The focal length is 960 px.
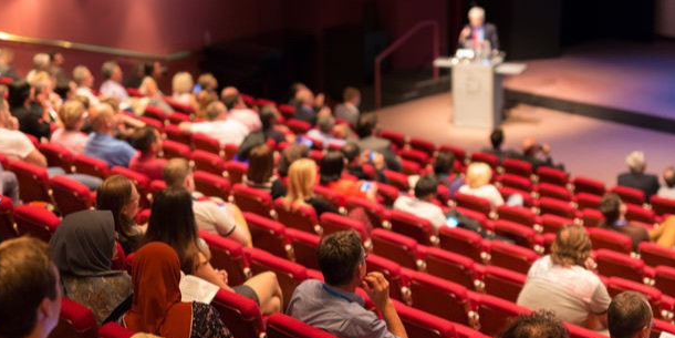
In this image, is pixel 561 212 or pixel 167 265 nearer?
pixel 167 265

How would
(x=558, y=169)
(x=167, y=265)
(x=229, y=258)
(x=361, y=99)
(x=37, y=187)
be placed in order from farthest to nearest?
(x=361, y=99) > (x=558, y=169) > (x=37, y=187) > (x=229, y=258) > (x=167, y=265)

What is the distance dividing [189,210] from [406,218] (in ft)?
8.43

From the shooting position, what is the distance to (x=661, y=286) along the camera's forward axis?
6.07 m

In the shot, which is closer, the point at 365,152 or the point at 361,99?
the point at 365,152

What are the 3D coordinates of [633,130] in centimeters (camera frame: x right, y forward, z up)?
(378, 1237, 50)

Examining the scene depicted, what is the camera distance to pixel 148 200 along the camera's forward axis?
6406 mm

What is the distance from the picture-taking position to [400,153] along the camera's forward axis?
1039 cm

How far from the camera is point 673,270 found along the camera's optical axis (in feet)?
19.6

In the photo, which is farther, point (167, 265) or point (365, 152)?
point (365, 152)

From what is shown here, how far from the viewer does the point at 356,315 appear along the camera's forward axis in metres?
4.07

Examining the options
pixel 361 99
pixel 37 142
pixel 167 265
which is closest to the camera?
pixel 167 265

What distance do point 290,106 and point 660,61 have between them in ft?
21.5

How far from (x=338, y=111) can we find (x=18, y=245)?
875 cm

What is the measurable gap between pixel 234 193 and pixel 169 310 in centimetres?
324

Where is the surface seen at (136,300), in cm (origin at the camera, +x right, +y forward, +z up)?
(-75, 357, -49)

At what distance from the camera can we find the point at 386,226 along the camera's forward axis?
6676mm

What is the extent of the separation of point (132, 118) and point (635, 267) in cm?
493

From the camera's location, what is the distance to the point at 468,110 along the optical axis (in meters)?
12.5

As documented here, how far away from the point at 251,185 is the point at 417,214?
1193mm

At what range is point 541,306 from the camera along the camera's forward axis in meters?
5.07

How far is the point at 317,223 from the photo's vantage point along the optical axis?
6204 mm

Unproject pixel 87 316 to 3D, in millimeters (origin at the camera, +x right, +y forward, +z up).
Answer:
(-953, 3649, -562)
